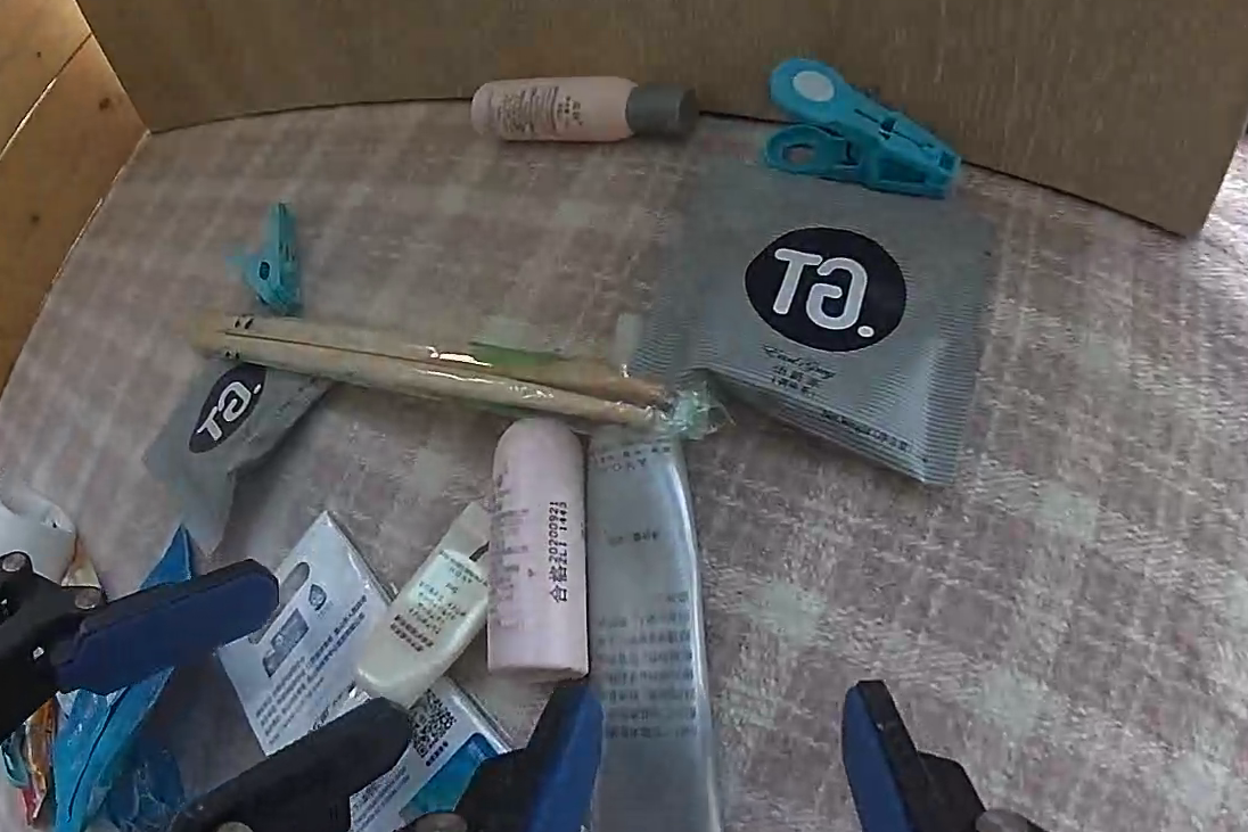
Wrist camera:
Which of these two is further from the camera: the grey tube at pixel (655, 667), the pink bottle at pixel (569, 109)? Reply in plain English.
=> The pink bottle is the farther one.
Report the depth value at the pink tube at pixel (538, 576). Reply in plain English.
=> Roughly 132 millimeters.
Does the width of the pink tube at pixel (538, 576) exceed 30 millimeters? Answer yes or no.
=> No
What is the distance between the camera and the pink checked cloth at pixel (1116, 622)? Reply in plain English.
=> That's 126 millimeters.
